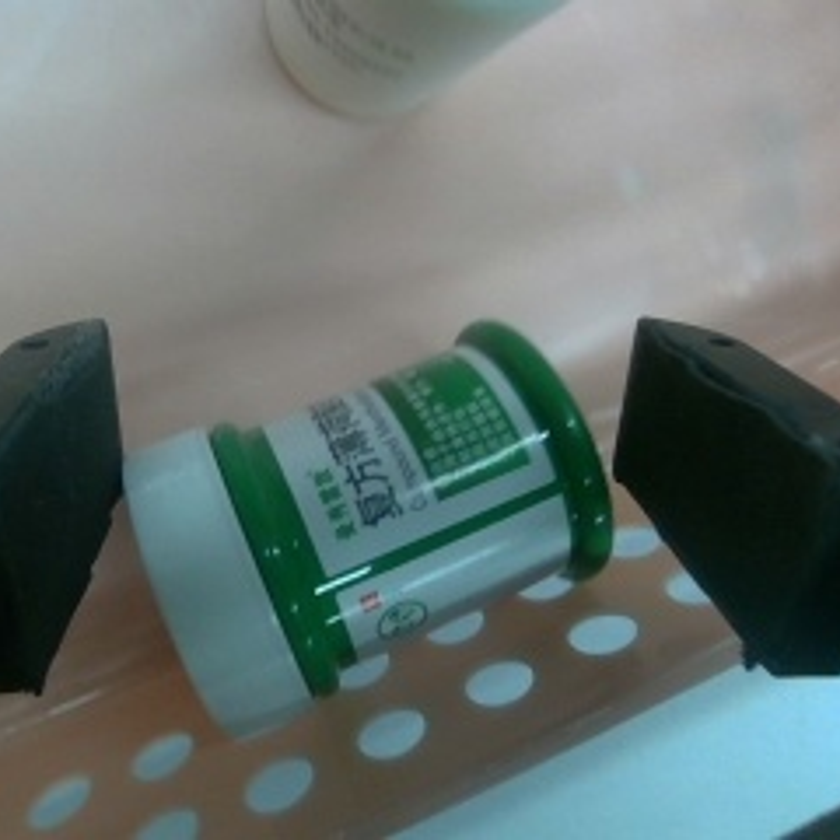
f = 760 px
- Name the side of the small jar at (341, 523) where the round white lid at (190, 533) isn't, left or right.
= right
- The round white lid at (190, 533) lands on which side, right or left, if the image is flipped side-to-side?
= right
